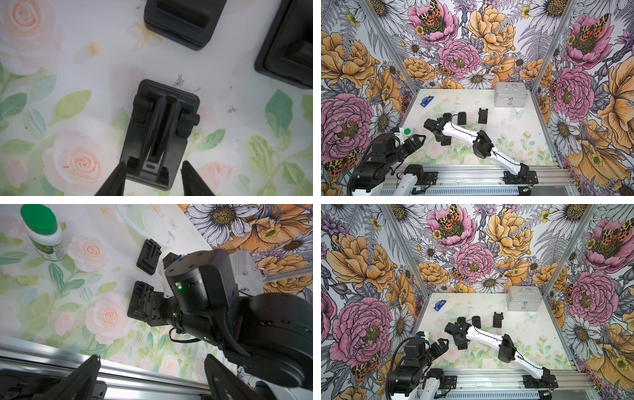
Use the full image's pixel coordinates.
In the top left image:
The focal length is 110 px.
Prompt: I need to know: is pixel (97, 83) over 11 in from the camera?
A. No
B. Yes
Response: A

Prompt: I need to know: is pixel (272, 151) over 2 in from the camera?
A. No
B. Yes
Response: B

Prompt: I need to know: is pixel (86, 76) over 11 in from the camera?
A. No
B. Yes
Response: A

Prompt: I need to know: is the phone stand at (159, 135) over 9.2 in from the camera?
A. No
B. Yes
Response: A

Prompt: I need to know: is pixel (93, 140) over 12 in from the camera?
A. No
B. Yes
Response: A

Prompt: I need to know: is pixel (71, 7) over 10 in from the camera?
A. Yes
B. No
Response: B

